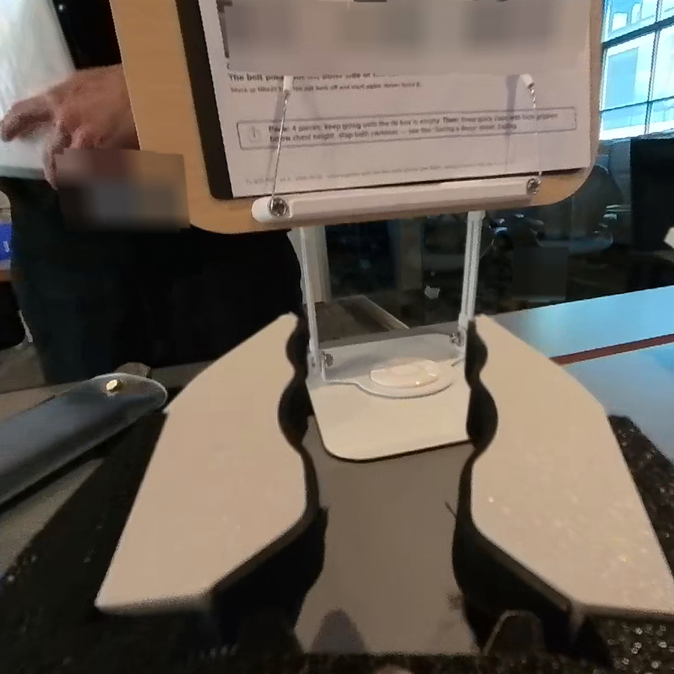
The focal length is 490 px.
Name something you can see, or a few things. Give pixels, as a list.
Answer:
- instruction sheet [398,11]

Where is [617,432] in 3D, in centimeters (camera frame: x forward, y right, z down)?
(8.3, 5.1, 1.8)

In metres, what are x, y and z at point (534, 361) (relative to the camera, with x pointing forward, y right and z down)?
(0.103, 0.044, 0.006)

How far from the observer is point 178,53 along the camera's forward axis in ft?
1.048

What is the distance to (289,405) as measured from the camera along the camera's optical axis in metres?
0.097

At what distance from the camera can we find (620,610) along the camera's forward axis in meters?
0.056

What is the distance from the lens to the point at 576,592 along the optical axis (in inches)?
2.32

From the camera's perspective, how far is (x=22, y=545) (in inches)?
10.86

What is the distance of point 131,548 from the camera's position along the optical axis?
70 mm

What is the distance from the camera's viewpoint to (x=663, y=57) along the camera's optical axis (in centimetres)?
450.9

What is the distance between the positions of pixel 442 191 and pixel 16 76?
34.7 cm

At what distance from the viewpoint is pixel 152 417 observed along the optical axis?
94mm
